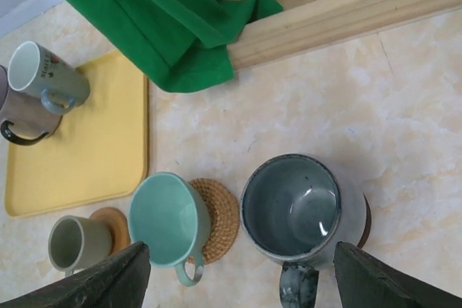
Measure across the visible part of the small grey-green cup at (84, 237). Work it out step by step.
Real span ≈ 7.6 cm
Opposite edges: (48, 253), (107, 228)
Span in the image = √((107 - 48)² + (253 - 228)²) = 64 px
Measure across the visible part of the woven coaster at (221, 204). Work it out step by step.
Real span ≈ 8.5 cm
Opposite edges: (211, 179), (225, 253)
Span in the image = √((225 - 211)² + (253 - 179)²) = 75 px
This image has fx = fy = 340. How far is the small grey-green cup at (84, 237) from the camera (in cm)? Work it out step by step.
Distance from the camera = focal length × real span / span in the image = 340 × 7.6 / 64 = 40.4 cm
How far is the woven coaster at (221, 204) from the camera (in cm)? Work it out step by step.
Distance from the camera = focal length × real span / span in the image = 340 × 8.5 / 75 = 38.5 cm
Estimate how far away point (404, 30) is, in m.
0.325
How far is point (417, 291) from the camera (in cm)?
9.0
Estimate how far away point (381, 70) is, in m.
0.329
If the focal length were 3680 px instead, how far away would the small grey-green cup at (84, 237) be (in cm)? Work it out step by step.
Distance from the camera = focal length × real span / span in the image = 3680 × 7.6 / 64 = 437.0 cm
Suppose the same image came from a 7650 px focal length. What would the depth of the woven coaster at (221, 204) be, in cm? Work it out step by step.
Distance from the camera = focal length × real span / span in the image = 7650 × 8.5 / 75 = 867.0 cm
